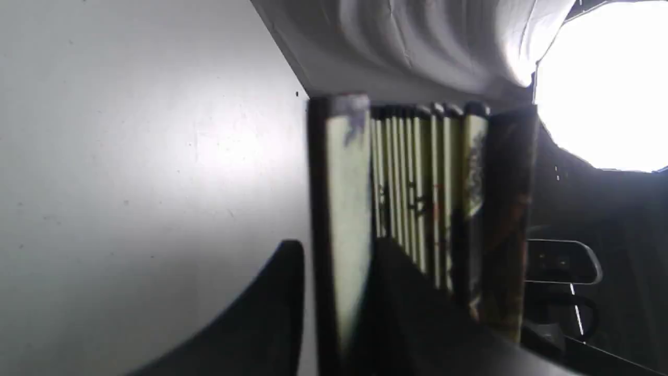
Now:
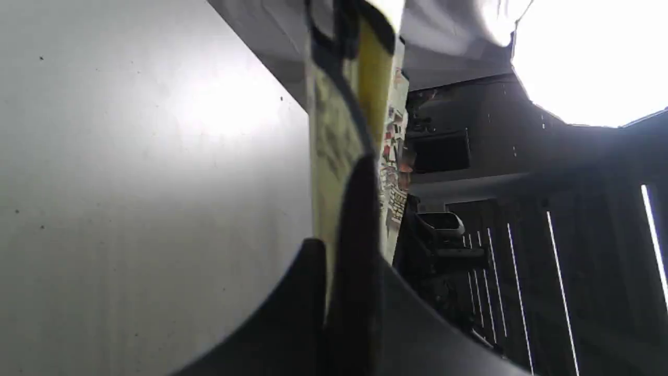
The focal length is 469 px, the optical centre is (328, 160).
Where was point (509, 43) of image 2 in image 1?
[529, 84]
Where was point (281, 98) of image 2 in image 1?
[296, 93]
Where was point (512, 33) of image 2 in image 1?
[533, 74]
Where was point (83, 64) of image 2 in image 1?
out of view
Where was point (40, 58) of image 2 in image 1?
out of view
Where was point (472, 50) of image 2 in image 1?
[491, 89]
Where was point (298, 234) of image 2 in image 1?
hidden
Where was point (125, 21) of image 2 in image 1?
out of view
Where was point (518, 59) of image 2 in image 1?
[540, 100]
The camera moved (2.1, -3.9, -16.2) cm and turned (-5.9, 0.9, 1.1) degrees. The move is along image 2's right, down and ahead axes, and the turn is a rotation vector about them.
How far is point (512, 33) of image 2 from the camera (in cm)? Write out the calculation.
Match in image 1: (533, 74)
Lens distortion: small
Corrected for the turn = (533, 74) rotated by (5.9, -0.9, -1.1) degrees = (527, 20)
Parallax in x = 527 - 512 = 15 px
Pixels from centre = 527 - 328 = 199 px
Depth = (focal length * move right - pixels from centre * move ahead) / parallax = (469 * 2.1 - 199 * (-16.2)) / 15 = (984.9 - (-3223.8)) / 15 = 4208.7 / 15 = 280.6 cm
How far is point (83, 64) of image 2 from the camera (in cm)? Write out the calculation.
Match in image 1: out of view, so can't triangulate
Estimated depth ≈ 25.5 cm
